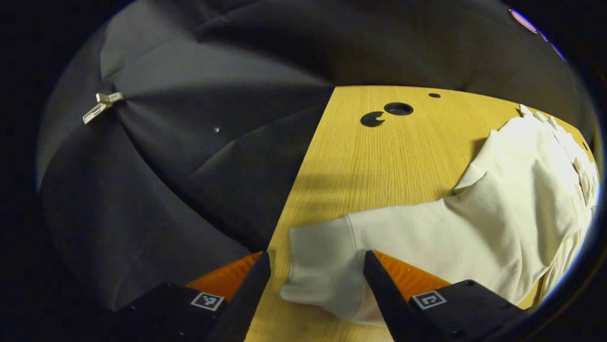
**Question:** Quick check: how far is the table located at (x=353, y=158) from the surface at (x=467, y=173)? Answer in inches.
**Answer:** Approx. 5.9 inches.

**Question:** Work out how far the surface at (x=306, y=135) is from the surface at (x=474, y=155). Answer in inches.
**Answer:** Approx. 14.8 inches.

**Question:** How far is the surface at (x=266, y=191) away from the surface at (x=320, y=178)? Answer in inches.
**Answer:** Approx. 11.7 inches.

**Question:** Find the depth of the table located at (x=353, y=158). Answer in inches.
**Answer:** Approx. 9.3 inches.

**Question:** The surface at (x=467, y=173) closer than 11 inches to the lens?
**Answer:** Yep.

**Question:** What's the camera-distance offset of the surface at (x=266, y=191) beyond the surface at (x=320, y=178)? Answer in inches.
**Answer:** Approx. 10.5 inches.

**Question:** What depth does the camera see the surface at (x=306, y=135) at? Answer in inches.
**Answer:** Approx. 18.5 inches.

